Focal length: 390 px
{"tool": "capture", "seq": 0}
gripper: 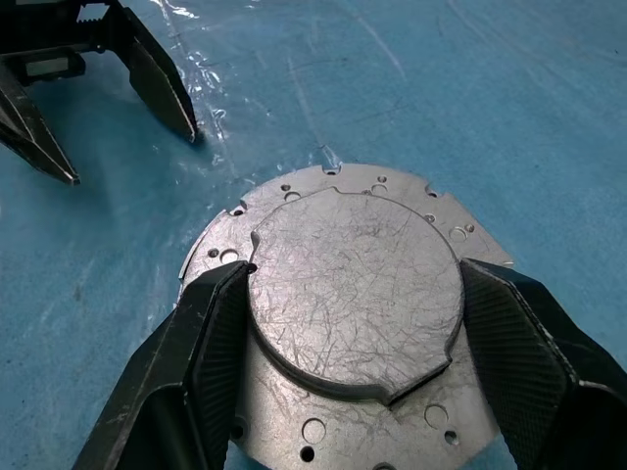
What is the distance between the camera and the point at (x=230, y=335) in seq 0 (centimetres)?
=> 8.3 centimeters
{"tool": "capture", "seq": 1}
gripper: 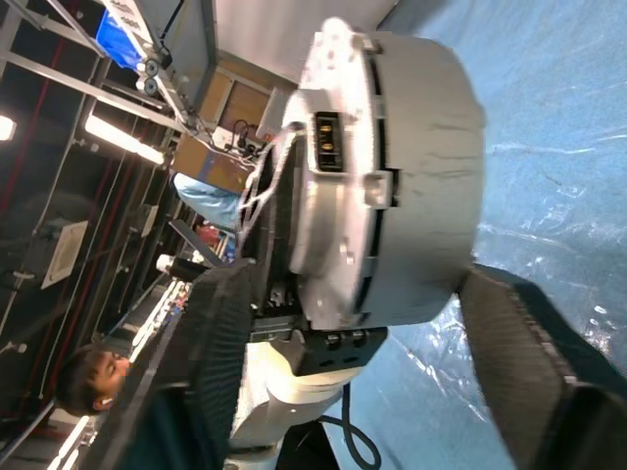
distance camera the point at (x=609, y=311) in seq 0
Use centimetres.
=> 13.6 centimeters
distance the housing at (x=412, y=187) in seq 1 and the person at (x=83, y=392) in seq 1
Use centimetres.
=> 132.4 centimeters
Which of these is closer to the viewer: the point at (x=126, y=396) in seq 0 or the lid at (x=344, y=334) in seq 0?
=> the point at (x=126, y=396) in seq 0
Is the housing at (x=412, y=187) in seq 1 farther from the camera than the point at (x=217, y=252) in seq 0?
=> nope
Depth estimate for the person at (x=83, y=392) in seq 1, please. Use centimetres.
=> 111.5 centimeters
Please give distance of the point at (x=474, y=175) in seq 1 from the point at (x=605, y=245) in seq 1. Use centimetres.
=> 14.8 centimeters
